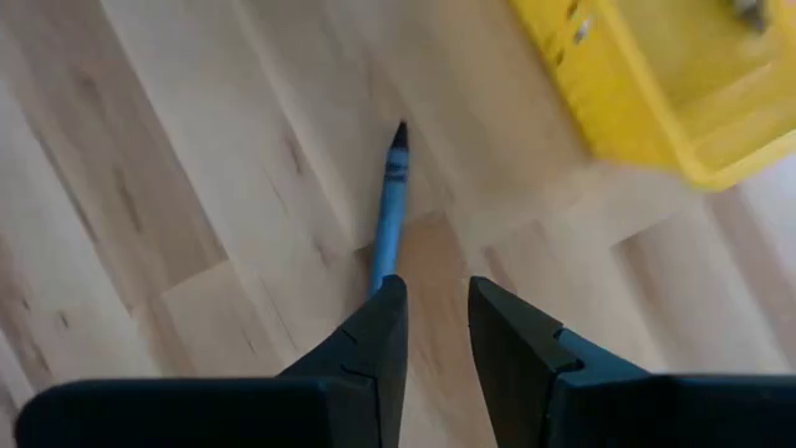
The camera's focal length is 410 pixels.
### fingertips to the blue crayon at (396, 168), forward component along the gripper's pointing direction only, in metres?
It's 0.053 m.

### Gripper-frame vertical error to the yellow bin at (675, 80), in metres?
It's 0.053 m up in the gripper's frame.

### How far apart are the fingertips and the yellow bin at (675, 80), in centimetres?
approx 13.0 cm

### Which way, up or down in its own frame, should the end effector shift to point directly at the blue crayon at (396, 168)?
You'd move up.

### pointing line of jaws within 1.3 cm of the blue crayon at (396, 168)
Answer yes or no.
no

